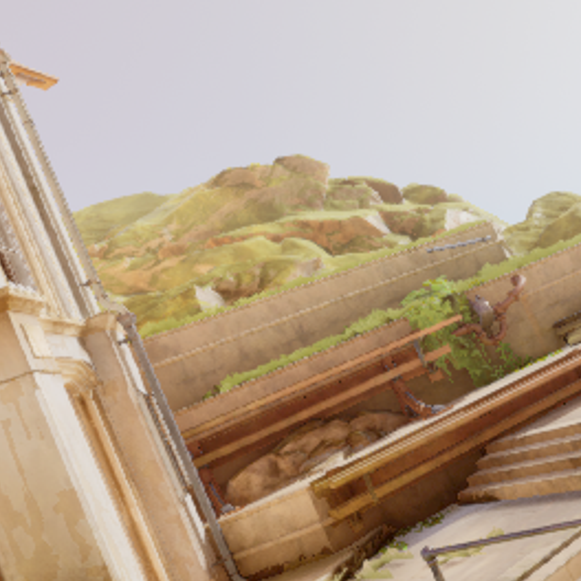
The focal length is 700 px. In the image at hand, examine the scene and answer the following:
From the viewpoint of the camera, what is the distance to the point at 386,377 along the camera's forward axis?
13.2m

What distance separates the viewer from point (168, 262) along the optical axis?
25.0m

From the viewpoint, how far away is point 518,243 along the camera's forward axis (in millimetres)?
22168

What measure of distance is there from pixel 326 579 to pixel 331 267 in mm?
12465

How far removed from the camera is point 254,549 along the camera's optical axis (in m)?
10.3

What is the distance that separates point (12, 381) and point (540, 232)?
18.5 m

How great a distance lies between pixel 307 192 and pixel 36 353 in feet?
69.3

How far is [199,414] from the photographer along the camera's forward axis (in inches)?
505

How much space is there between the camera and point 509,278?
14769 millimetres

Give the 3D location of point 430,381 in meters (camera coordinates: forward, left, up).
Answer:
(13.82, -2.86, -1.86)

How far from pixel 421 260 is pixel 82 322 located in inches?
340

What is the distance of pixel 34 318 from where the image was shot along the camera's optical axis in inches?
336

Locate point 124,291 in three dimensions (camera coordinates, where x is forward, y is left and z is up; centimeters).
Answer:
(2489, 555, -14)

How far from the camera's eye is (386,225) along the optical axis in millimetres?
25906

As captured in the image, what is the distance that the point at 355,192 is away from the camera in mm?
29095

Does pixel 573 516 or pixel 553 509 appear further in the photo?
pixel 553 509

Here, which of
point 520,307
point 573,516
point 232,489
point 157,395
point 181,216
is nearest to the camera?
point 573,516

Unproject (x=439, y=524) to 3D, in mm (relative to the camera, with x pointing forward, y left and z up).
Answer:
(9607, -2134, -3340)

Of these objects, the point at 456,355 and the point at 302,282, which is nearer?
the point at 456,355

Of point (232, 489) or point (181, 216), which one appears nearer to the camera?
point (232, 489)

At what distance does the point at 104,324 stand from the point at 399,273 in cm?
764

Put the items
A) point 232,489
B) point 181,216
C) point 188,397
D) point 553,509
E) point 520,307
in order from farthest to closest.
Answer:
point 181,216
point 520,307
point 188,397
point 232,489
point 553,509

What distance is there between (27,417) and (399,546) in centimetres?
502
